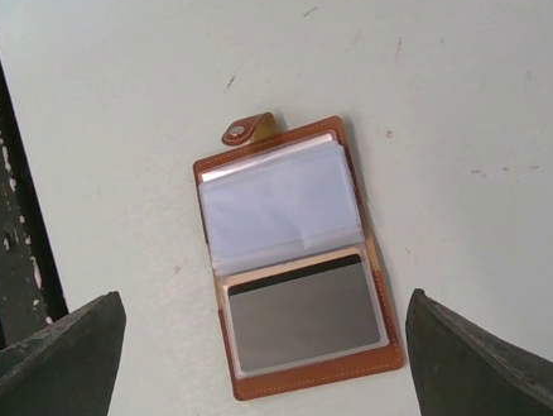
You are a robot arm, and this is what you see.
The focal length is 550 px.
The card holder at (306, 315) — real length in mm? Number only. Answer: 171
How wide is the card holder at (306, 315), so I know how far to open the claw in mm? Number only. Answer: 101
